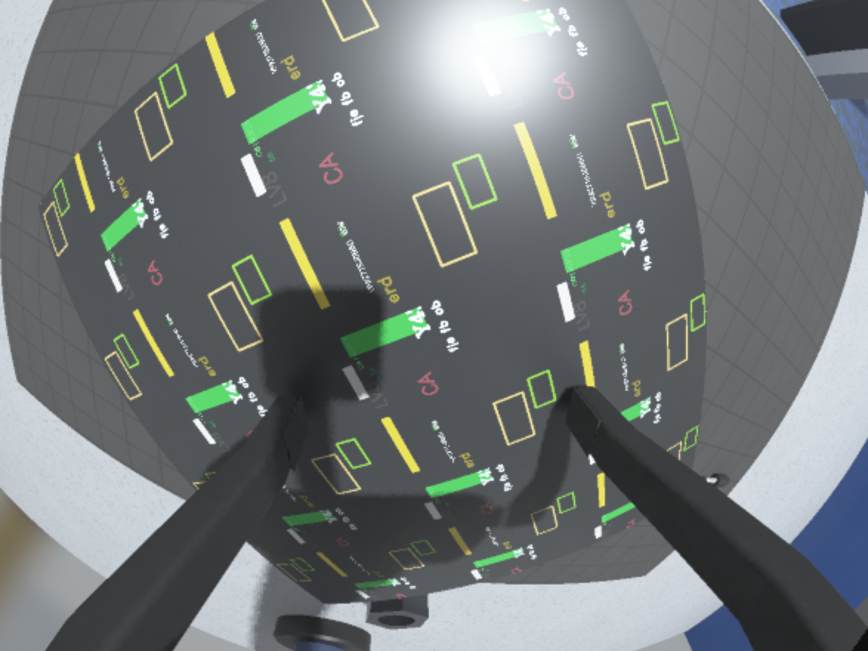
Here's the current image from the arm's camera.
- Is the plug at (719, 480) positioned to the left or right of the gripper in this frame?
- right
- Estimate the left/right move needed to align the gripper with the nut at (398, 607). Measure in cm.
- 1.6 centimeters left
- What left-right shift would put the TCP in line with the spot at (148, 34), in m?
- 0.110 meters left
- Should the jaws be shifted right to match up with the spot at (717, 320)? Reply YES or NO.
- YES
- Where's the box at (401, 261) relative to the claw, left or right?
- left
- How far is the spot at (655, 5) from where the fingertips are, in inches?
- about 6.9 inches
